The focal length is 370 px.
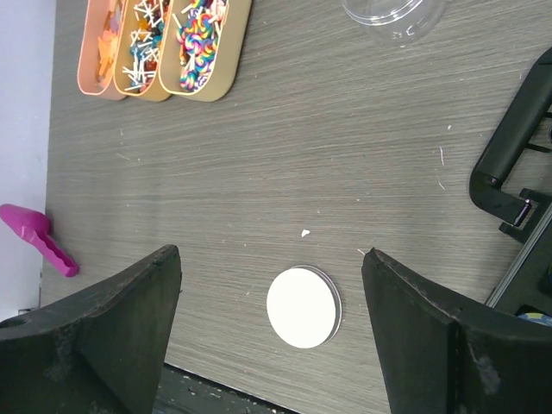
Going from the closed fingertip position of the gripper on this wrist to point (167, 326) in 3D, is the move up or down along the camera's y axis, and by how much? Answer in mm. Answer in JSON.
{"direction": "down", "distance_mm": 22}

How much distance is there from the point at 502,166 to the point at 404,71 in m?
0.129

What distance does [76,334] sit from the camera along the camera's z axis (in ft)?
0.237

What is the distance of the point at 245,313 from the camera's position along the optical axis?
437mm

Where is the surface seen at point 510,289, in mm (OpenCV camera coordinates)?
(158, 56, 248)

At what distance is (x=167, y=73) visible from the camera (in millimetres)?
485

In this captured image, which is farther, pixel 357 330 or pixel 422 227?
pixel 357 330

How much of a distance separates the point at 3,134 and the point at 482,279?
861mm

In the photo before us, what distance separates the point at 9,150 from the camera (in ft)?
2.454

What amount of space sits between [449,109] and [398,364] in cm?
27.8

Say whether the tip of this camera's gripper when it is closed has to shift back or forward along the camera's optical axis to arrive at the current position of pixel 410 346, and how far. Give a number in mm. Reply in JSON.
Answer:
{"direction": "back", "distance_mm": 53}

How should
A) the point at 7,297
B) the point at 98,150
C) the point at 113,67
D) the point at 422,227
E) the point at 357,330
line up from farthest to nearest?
the point at 7,297 → the point at 98,150 → the point at 113,67 → the point at 357,330 → the point at 422,227

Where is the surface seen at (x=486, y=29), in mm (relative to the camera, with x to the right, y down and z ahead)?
(176, -148, 308)

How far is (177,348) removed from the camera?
19.70 inches

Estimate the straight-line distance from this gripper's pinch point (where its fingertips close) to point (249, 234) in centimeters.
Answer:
29.2

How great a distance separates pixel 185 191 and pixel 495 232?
1.204ft

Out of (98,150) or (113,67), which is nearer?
(113,67)

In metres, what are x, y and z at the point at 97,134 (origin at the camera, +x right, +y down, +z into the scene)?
(-0.304, -0.122, 0.635)

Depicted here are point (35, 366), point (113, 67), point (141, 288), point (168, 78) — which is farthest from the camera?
point (113, 67)

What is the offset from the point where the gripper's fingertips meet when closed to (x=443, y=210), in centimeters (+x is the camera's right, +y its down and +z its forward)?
(14.7, -1.7, 17.2)

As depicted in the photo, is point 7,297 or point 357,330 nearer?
point 357,330

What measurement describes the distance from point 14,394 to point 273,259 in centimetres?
36.6

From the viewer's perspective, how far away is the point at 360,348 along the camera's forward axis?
35.6cm

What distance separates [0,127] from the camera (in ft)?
2.414

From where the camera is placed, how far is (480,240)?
0.996ft

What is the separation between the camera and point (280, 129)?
422 millimetres

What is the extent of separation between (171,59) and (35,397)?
49.1cm
